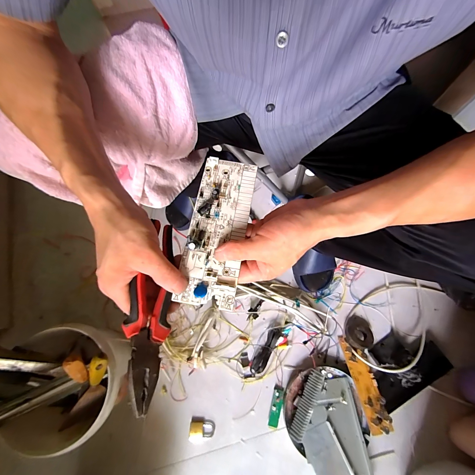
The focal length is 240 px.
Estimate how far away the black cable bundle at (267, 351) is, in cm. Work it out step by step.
Opposite edges: (278, 327), (253, 374)
Physical size ≈ 13.7 cm
Apparent size = √((278 - 253)² + (374 - 327)²) = 53 px
Distance = focal length × physical size / apparent size = 240 × 13.7 / 53 = 62.0 cm
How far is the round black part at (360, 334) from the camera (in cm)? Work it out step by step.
Opposite edges: (355, 314), (355, 349)
Physical size ≈ 9.1 cm
Apparent size = 349 - 314 = 35 px
Distance = focal length × physical size / apparent size = 240 × 9.1 / 35 = 62.4 cm
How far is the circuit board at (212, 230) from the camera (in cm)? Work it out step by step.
Opposite edges: (231, 161), (202, 304)
Physical size ≈ 17.9 cm
Apparent size = √((231 - 202)² + (304 - 161)²) = 146 px
Distance = focal length × physical size / apparent size = 240 × 17.9 / 146 = 29.4 cm
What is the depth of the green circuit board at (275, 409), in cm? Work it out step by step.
Opposite edges: (280, 386), (272, 428)
Physical size ≈ 10.5 cm
Apparent size = √((280 - 272)² + (428 - 386)²) = 43 px
Distance = focal length × physical size / apparent size = 240 × 10.5 / 43 = 58.6 cm
